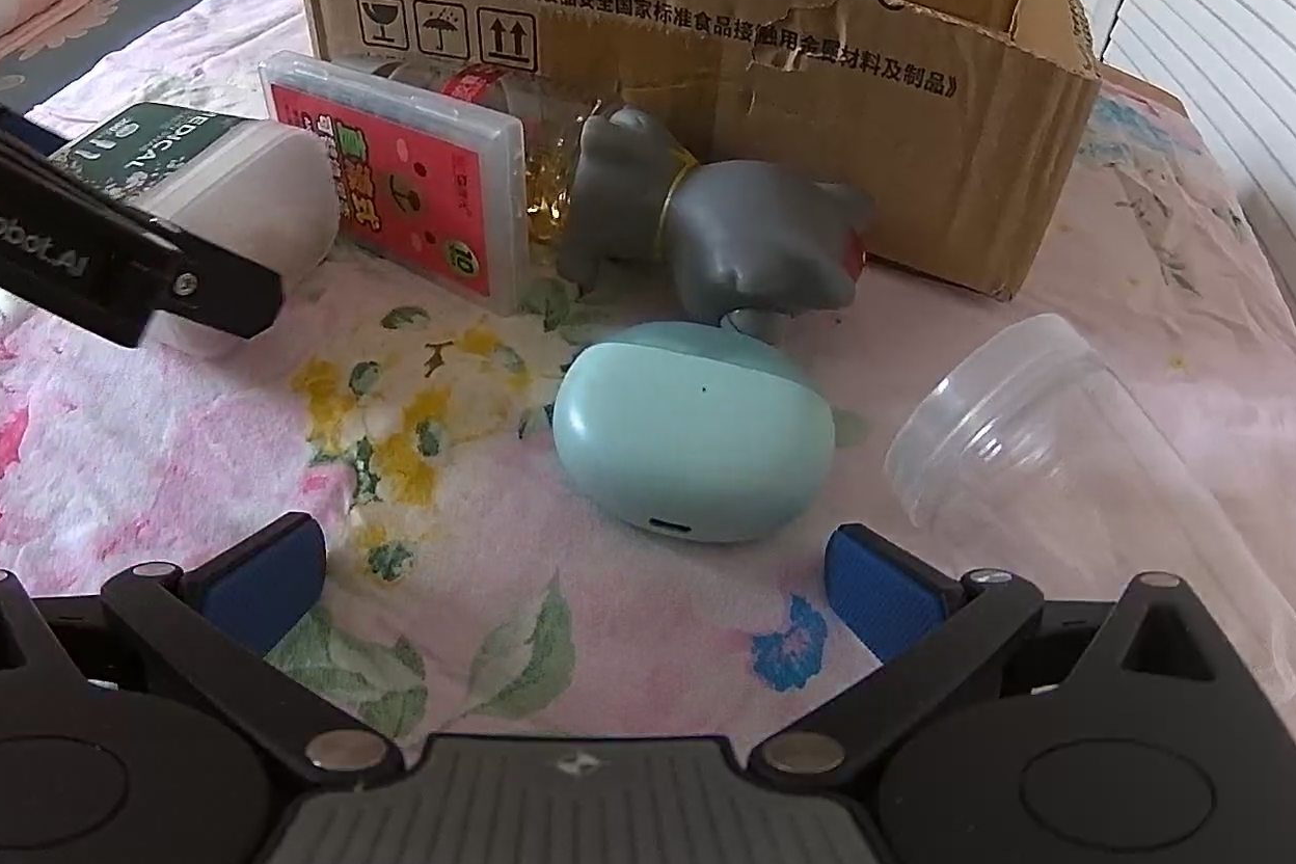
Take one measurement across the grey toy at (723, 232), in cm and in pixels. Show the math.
Real size ≈ 7.0 cm
Edge pixels: (572, 187), (857, 272)
Apparent size = sqrt((857 - 572)^2 + (272 - 187)^2) = 297 px
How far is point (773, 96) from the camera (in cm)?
19.3
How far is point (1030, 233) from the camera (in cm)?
18.0
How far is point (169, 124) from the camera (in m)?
0.19
